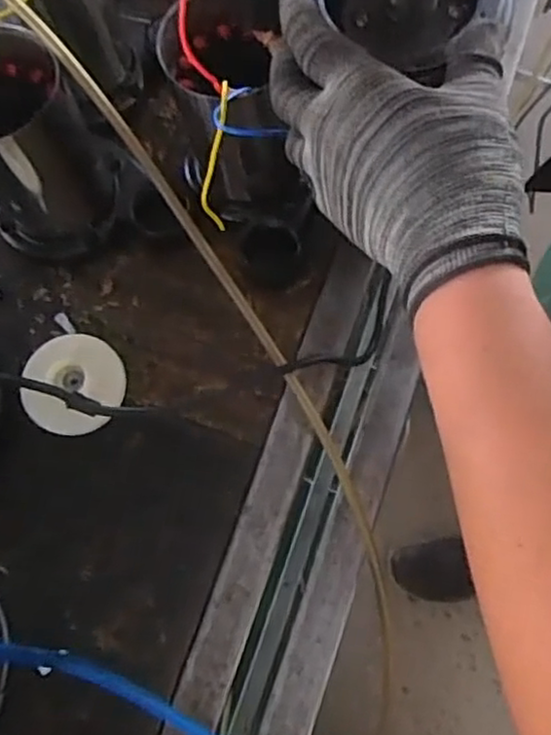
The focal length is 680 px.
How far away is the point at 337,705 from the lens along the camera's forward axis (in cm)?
121.1

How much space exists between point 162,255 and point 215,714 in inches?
14.32

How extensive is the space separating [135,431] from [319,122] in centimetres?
30.3

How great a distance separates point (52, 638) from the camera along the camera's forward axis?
507 millimetres

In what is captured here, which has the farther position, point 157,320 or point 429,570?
point 429,570

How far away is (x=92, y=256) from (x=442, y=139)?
0.378m

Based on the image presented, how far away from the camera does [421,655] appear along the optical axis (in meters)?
1.220

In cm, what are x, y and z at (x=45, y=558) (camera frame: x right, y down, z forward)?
(-17.7, 14.7, 53.2)

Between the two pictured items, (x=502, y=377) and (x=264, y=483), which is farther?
(x=264, y=483)

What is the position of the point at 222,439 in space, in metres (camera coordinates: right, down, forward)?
(-0.042, 0.058, 0.548)

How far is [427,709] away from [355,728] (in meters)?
0.142

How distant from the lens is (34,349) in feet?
1.883

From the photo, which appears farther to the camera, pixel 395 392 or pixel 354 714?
pixel 354 714

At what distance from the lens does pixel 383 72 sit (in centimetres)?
31.8

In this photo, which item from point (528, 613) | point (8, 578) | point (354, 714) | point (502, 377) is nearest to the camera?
point (528, 613)

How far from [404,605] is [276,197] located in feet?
2.952

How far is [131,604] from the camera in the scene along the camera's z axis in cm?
52.8

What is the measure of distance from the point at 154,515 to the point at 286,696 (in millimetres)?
168

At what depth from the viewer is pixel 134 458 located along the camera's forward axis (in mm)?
549

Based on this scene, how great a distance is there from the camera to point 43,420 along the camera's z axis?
21.44 inches

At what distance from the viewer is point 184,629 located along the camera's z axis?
0.520 metres

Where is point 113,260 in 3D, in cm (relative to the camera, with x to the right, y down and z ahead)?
(-14.0, -9.3, 59.4)

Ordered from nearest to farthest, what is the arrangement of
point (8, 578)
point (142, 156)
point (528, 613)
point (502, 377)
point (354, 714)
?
1. point (528, 613)
2. point (502, 377)
3. point (142, 156)
4. point (8, 578)
5. point (354, 714)
